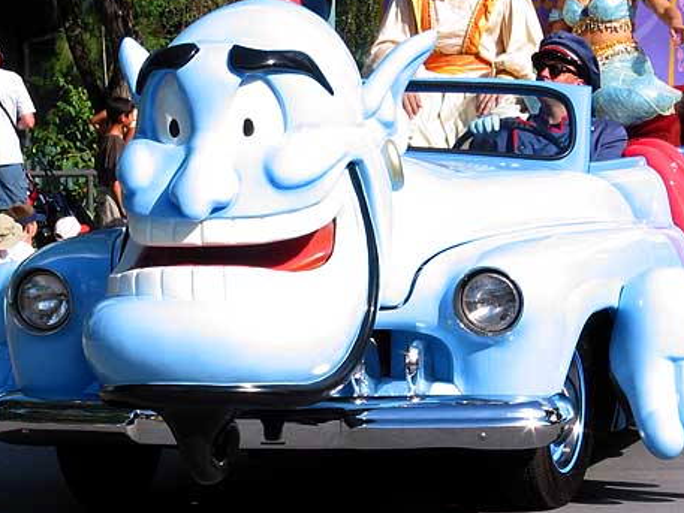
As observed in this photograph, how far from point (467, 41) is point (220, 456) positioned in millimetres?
3668

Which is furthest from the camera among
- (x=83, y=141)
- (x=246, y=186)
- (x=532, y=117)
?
(x=83, y=141)

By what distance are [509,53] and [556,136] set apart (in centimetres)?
144

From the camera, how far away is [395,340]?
24.3ft

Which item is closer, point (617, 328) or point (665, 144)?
point (617, 328)

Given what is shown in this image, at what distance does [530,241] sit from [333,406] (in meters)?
1.00

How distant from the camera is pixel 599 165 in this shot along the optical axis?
8949 millimetres

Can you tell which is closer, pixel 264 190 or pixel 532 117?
pixel 264 190

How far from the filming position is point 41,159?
23.4 meters

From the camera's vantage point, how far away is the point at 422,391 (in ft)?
23.9

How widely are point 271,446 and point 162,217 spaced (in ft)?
2.86

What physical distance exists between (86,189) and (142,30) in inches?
72.4

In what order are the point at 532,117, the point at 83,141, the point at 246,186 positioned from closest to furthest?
1. the point at 246,186
2. the point at 532,117
3. the point at 83,141

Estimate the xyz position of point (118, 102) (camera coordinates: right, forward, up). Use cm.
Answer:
(-167, 1594, 116)

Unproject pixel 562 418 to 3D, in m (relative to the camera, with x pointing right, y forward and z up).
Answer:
(0.74, 7.14, -0.54)

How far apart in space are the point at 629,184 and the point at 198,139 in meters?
2.39

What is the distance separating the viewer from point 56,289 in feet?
24.8

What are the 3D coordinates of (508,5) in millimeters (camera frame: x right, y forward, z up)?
(799, 10222, 1209)

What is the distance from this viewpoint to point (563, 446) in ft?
25.6

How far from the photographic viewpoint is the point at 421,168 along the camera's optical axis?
311 inches

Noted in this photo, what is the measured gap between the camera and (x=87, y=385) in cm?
751

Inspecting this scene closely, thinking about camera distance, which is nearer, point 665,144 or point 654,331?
point 654,331

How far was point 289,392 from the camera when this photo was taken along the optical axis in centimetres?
686
